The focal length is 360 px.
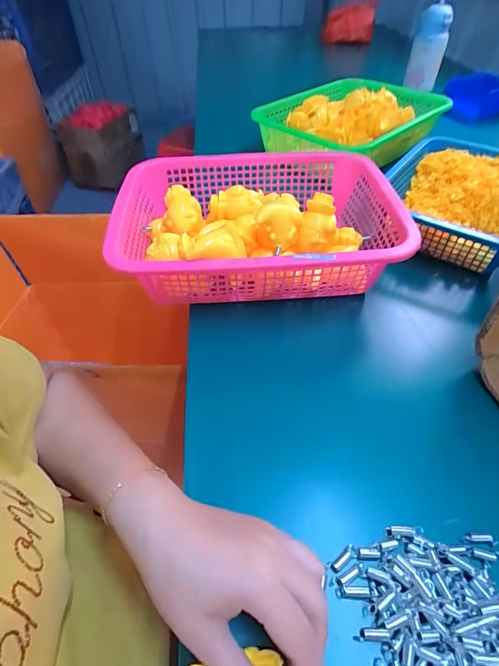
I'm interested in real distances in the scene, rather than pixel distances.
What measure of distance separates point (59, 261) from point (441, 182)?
2.580 feet

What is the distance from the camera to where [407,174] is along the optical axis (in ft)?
1.96

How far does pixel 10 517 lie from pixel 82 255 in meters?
0.71

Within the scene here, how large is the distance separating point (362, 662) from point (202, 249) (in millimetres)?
353

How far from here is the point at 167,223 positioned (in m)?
0.47

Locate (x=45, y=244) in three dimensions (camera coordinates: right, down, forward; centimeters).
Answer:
(-44.2, -19.1, 77.9)

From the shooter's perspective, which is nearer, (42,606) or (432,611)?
(42,606)

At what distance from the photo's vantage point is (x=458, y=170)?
59.0 centimetres

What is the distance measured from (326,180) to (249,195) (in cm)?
16.6

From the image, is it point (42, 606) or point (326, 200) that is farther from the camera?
point (326, 200)

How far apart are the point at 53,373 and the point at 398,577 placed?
35.0cm

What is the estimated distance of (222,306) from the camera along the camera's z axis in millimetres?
456

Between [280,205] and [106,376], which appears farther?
[106,376]

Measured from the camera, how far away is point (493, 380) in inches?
14.43

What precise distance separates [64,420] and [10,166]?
5.395ft

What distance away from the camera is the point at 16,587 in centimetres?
18.3

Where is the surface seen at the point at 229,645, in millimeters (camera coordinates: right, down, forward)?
(-12, 182, 210)

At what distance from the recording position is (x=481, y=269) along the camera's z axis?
48.5cm

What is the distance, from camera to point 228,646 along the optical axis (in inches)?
8.24

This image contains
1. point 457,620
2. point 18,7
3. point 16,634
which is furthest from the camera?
point 18,7

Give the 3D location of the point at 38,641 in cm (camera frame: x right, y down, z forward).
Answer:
(-10.9, 15.9, 18.6)

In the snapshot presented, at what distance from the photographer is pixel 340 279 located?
16.74 inches

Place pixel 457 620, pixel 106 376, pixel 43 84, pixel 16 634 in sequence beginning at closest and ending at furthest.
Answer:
pixel 16 634 < pixel 457 620 < pixel 106 376 < pixel 43 84
